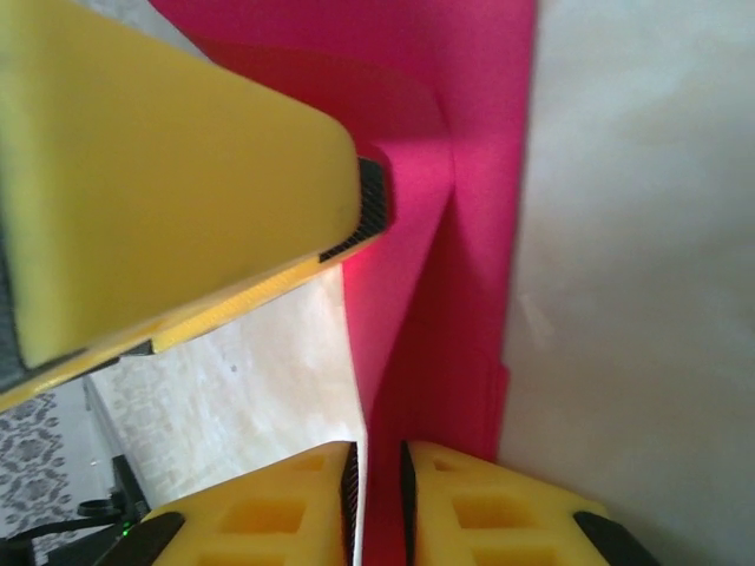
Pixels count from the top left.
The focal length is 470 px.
left or right the paper at (472, 295):
right
